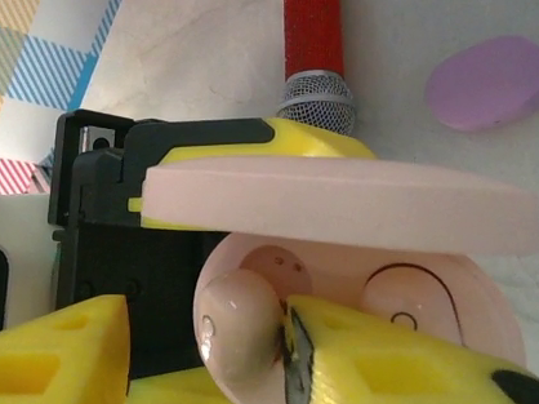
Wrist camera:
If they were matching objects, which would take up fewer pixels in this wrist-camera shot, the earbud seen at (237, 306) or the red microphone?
the red microphone
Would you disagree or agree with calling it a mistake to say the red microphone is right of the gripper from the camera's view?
disagree
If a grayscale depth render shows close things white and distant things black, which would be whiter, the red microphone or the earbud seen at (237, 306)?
the earbud
